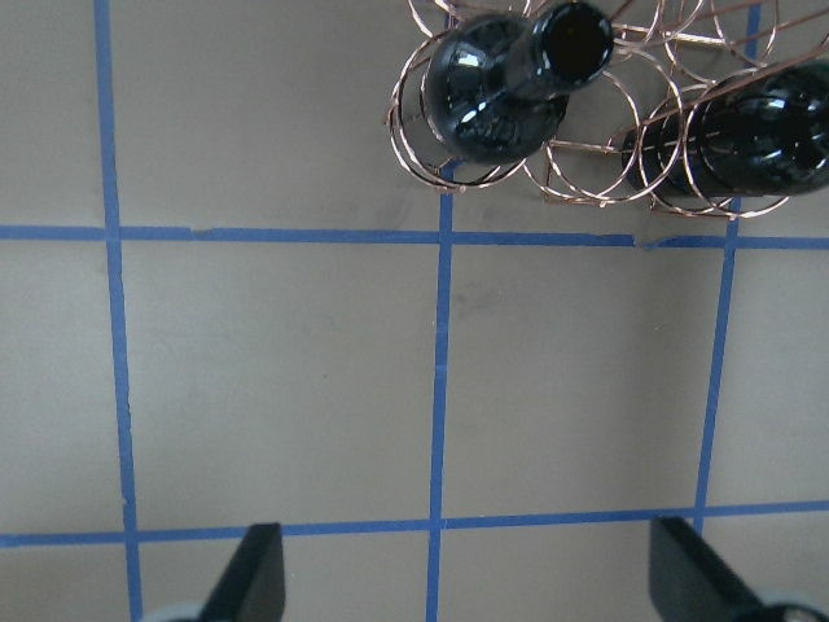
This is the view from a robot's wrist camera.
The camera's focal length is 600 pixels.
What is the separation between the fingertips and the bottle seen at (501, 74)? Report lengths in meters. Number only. 0.19
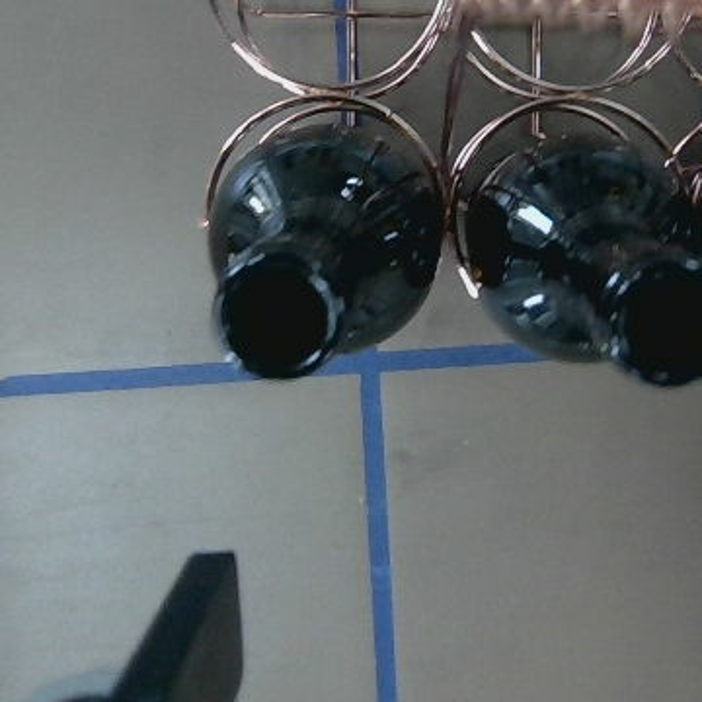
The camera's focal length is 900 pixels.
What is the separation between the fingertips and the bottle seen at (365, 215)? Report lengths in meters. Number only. 0.11
